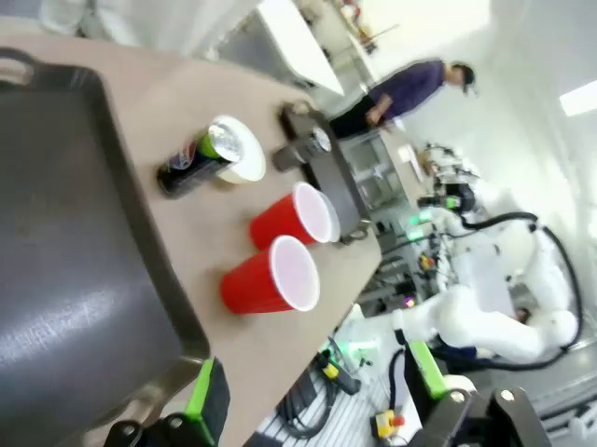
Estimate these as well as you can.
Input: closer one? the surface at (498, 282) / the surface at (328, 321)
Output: the surface at (328, 321)
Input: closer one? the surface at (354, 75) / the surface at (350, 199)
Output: the surface at (350, 199)
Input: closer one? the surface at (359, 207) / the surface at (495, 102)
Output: the surface at (359, 207)
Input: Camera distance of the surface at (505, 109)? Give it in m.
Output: approx. 3.98 m
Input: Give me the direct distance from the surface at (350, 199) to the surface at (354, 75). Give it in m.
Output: approx. 3.34 m
